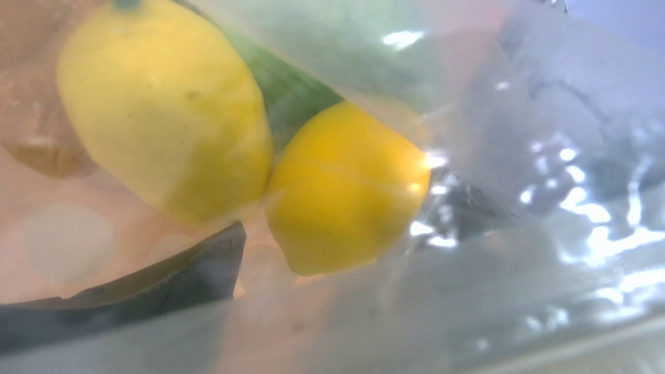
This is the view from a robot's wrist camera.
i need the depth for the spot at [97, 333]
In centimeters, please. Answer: 6.0 cm.
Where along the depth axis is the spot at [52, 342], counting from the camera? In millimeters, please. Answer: 53 mm.
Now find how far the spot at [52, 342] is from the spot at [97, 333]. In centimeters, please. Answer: 0.7 cm.
